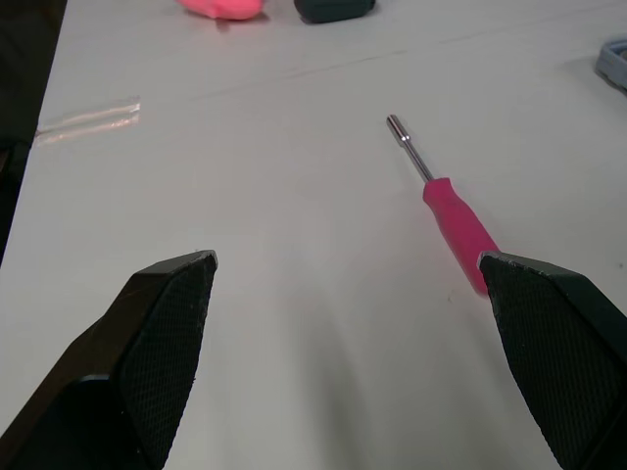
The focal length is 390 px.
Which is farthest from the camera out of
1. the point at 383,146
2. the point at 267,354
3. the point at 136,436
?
the point at 383,146

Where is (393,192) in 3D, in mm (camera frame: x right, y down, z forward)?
(53, -27, 263)

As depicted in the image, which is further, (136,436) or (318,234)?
(318,234)

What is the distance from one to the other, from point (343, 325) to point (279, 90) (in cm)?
24.9

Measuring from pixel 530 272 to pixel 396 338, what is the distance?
12.6 cm

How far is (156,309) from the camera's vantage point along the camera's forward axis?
0.217 ft

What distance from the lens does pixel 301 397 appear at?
0.603ft

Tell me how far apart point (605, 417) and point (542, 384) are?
15mm

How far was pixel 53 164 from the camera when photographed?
32.5cm

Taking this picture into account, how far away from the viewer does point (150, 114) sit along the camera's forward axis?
35.9cm

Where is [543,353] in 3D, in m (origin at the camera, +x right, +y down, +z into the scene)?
(0.044, 0.024, 0.074)

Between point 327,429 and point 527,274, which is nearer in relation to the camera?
point 527,274

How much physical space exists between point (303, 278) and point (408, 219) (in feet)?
0.255

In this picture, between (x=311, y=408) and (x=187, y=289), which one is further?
(x=311, y=408)

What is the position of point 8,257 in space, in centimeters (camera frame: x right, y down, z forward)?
(-21.0, 1.7, 26.1)

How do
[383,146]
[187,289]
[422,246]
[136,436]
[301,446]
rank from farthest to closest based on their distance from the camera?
[383,146], [422,246], [301,446], [187,289], [136,436]

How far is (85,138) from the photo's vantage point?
34.4 cm

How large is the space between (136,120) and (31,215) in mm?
123

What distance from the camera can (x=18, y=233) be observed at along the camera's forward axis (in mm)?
276

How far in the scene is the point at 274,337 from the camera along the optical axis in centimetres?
20.3

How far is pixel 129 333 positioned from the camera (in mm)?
60

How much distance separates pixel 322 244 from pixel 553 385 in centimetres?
17.4

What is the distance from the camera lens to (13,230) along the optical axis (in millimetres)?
278
